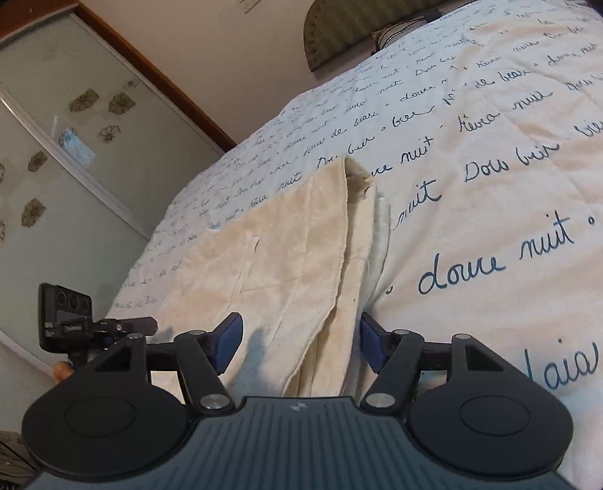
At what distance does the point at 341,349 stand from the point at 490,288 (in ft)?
0.27

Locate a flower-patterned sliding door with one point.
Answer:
(68, 158)

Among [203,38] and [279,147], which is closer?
[279,147]

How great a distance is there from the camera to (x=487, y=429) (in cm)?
4.1

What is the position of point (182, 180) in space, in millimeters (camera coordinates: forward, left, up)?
(1424, 681, 420)

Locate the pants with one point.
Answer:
[286, 256]

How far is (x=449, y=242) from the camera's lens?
0.15 m

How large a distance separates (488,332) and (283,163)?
1.250 ft

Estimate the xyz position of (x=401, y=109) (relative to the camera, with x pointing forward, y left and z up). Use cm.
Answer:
(27.8, -11.2, 16.9)

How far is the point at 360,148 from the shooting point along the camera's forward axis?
0.29 metres

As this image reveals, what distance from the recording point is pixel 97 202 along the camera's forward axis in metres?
1.00

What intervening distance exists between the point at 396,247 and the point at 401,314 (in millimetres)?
49

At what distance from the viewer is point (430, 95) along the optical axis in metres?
0.25

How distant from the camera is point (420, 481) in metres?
0.03

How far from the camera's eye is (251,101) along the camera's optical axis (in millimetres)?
1451

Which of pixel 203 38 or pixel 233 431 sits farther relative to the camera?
pixel 203 38

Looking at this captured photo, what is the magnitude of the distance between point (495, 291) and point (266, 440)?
124 mm

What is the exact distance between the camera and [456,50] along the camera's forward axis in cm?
27.8

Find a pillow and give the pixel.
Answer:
[399,32]

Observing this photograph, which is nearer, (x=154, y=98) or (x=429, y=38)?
(x=429, y=38)
